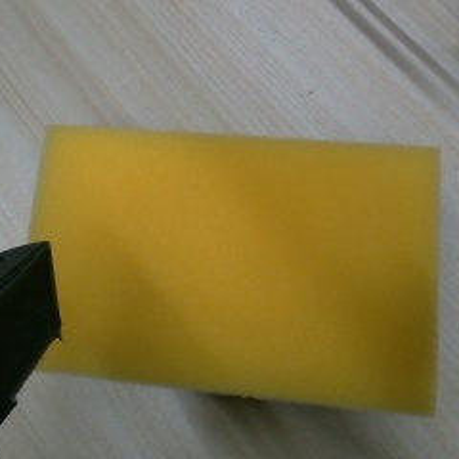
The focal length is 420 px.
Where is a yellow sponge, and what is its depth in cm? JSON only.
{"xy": [238, 278], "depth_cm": 11.4}
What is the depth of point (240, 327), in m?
0.112
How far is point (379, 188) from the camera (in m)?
0.115
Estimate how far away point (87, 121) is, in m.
0.157
